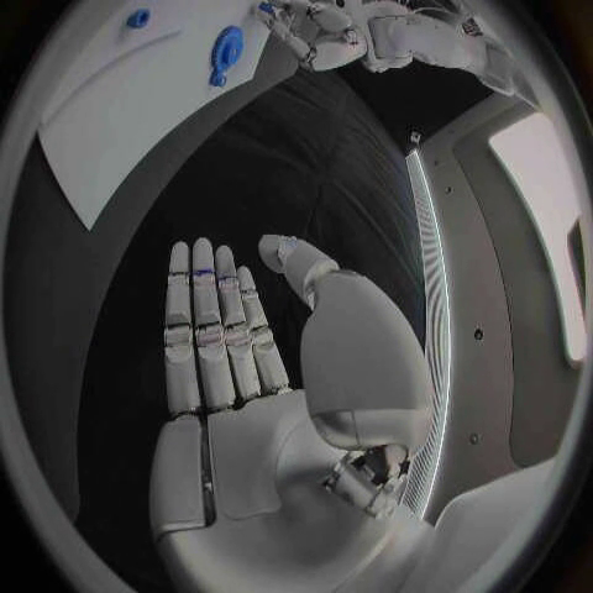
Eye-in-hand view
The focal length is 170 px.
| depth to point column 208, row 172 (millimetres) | 522 |
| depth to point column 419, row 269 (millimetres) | 1370 |
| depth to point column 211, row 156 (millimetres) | 530 |
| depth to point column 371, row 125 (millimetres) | 1295 |
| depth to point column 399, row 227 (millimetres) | 1232 |
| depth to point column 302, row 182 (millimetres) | 737 |
